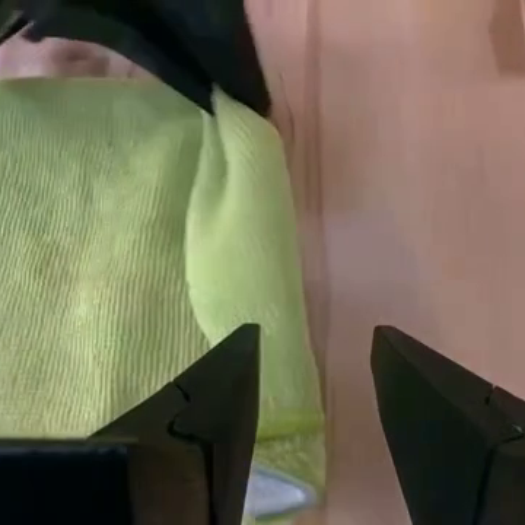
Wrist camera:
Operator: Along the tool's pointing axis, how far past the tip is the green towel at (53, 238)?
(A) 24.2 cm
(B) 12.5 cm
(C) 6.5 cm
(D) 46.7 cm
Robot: C
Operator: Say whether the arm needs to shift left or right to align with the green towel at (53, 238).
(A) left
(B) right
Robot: A
